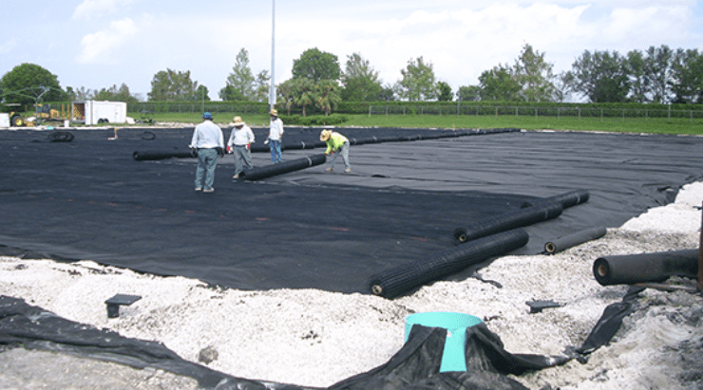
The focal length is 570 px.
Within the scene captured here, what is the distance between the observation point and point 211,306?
5.30 meters

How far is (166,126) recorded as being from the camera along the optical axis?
50.9 metres

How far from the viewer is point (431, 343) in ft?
12.7

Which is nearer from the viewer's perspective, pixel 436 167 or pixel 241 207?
pixel 241 207

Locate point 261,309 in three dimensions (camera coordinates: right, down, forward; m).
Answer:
(-0.82, 1.05, 5.23)

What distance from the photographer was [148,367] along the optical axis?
4.11 m

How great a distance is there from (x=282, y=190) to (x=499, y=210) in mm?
4434

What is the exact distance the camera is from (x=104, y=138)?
96.8ft

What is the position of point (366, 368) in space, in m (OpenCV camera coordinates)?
(0.11, 1.27, 4.19)

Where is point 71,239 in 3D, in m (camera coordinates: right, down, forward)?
(-3.77, 0.60, 7.67)

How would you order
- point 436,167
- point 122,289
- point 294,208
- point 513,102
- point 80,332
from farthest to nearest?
point 513,102, point 436,167, point 294,208, point 122,289, point 80,332

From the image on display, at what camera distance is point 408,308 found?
544 cm

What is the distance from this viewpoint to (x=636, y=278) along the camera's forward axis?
5.30 metres

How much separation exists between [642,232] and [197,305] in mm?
6734

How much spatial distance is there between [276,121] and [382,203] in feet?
23.0

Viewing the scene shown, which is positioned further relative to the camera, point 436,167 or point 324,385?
point 436,167

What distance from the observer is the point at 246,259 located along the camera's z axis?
22.2 feet

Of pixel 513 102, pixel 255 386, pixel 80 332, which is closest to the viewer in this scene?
pixel 255 386

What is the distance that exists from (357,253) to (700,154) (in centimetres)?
2130

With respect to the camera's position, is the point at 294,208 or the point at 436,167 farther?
the point at 436,167

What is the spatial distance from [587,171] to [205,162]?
10.8 meters

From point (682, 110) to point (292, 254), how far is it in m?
55.9

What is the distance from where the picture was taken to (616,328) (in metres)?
4.69
